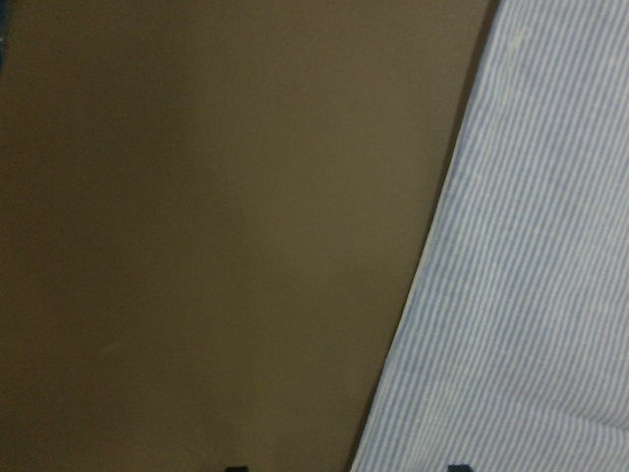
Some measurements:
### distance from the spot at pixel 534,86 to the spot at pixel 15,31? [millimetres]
167 mm

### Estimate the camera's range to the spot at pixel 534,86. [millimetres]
149 mm

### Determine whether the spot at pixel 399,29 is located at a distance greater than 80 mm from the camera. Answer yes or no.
yes

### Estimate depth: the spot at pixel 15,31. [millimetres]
144 mm

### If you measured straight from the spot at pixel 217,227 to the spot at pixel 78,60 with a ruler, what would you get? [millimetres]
69 mm

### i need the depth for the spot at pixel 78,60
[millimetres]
145 mm

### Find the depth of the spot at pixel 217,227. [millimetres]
148 mm

